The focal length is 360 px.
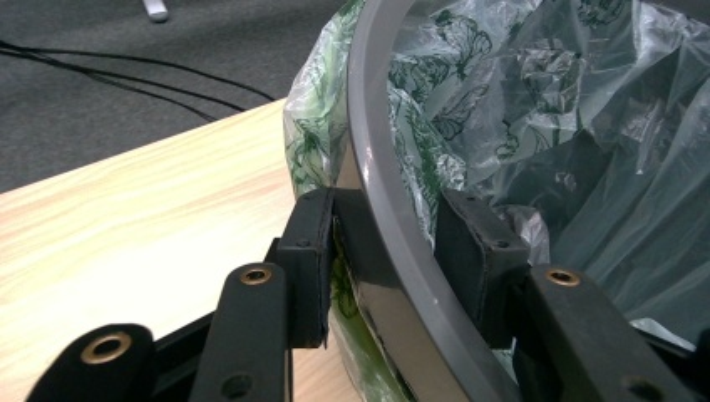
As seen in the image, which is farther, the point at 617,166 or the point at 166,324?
the point at 166,324

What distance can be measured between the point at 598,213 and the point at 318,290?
253 mm

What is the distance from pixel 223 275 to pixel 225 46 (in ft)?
4.331

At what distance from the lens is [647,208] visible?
0.227 meters

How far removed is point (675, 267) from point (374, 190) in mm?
245

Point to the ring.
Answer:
(377,168)

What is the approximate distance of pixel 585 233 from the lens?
264mm

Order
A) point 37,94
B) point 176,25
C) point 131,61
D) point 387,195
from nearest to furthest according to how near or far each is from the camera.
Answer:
point 387,195 → point 37,94 → point 131,61 → point 176,25

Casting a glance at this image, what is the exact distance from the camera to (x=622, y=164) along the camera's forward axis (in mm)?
232

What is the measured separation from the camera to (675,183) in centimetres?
21.2

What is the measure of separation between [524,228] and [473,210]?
0.214 m

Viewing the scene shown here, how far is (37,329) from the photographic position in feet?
0.994

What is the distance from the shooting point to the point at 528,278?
0.231 ft

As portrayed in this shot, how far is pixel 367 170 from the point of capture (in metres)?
0.080

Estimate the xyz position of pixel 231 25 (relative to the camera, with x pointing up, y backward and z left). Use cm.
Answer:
(71.7, -147.7, 50.2)

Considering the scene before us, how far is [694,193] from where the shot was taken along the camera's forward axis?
0.683 ft

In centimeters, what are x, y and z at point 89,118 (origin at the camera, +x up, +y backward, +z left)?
(26.9, -116.3, 85.6)

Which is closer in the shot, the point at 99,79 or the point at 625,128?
the point at 625,128
